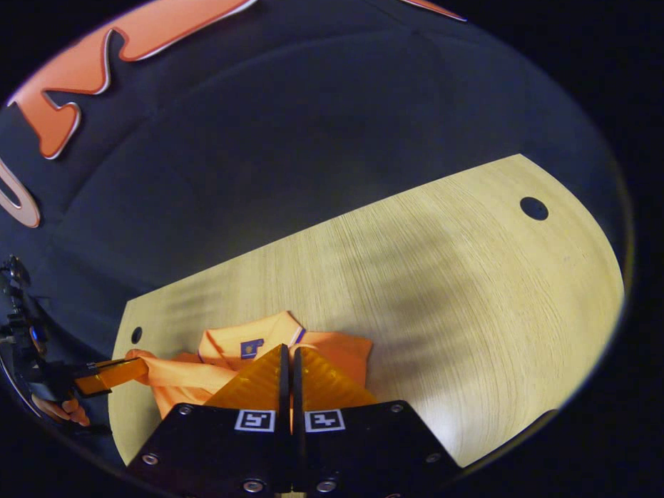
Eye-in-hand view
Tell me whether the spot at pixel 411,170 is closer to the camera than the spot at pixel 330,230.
Yes.
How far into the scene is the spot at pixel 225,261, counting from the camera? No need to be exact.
0.41 meters.
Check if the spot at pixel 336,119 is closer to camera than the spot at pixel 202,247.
Yes.
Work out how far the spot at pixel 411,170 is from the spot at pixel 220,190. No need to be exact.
It comes to 0.27 meters.
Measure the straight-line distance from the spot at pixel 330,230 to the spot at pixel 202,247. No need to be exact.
~0.23 meters
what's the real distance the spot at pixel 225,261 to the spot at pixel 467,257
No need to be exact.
It's about 0.41 meters.
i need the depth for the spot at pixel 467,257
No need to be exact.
Estimated at 0.25 meters.
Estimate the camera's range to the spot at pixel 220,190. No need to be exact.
0.27 meters, roughly.
